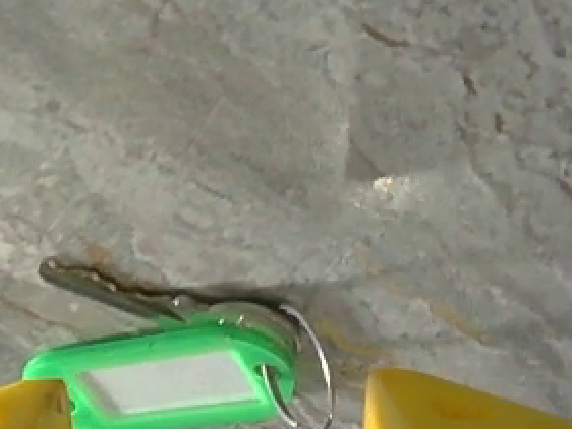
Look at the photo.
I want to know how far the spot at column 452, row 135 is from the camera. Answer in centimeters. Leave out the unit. 10.2
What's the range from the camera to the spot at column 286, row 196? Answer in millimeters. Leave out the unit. 110
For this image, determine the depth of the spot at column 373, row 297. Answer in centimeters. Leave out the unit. 12.2
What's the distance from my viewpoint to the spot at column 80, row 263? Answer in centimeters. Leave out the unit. 12.1
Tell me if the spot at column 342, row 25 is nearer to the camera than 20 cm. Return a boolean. True
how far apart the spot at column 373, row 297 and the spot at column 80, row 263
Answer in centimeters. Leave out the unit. 4.4
